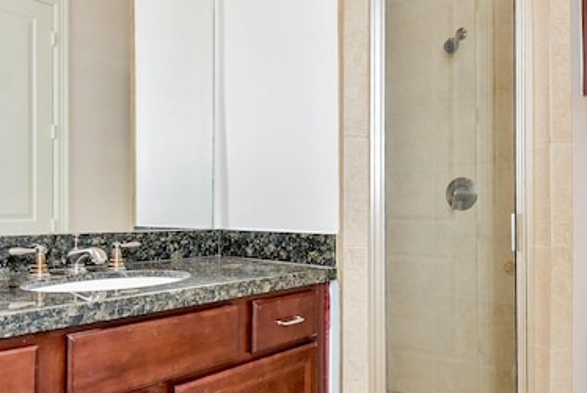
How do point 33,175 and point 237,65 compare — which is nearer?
point 33,175

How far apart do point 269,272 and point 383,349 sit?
1.63 ft

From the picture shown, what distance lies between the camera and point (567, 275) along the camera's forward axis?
61.7 inches

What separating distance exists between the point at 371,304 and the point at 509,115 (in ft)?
2.76

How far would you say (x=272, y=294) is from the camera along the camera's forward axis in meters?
1.39

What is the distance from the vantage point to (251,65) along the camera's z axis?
6.12ft

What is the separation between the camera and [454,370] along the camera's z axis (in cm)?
184

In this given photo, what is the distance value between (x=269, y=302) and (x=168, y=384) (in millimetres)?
335

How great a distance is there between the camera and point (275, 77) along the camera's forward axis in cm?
178

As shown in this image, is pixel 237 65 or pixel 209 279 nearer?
pixel 209 279

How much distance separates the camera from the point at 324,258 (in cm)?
159

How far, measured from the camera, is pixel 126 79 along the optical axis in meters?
1.79

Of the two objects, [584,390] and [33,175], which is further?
[584,390]

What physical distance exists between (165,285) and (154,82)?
2.93 feet

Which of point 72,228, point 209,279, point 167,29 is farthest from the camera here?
point 167,29

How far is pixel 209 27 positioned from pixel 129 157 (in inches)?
24.1

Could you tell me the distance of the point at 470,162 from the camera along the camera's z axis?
71.8 inches

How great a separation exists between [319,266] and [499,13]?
1109mm

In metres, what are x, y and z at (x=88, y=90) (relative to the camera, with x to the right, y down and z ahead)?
(-0.66, -0.34, 1.69)

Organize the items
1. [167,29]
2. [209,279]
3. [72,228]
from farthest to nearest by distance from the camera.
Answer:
[167,29] → [72,228] → [209,279]

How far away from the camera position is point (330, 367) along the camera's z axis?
155 cm

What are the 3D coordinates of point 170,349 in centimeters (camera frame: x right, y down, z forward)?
(-28, 35, 115)

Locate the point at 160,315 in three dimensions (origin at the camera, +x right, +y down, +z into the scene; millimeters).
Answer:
(-295, 268, 1140)
